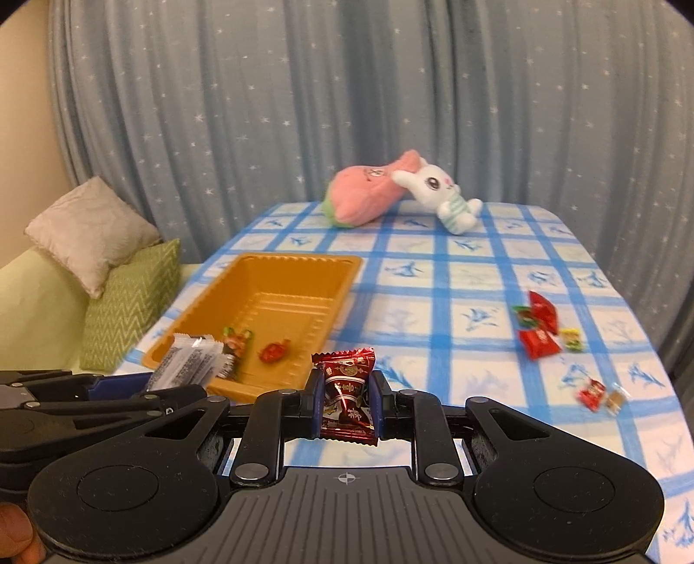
Relative to the camera, the dark red candy packet at (347, 390) sits at a depth of 0.134 m.
The distance from the camera to the blue checked tablecloth at (477, 277) is 0.505 m.
Between point (245, 195) and point (436, 362), the one that lies farther from the camera is point (245, 195).
The depth of point (417, 316) is 0.450 m.
Along the camera's viewing axis, point (435, 226) is 0.689 m out.
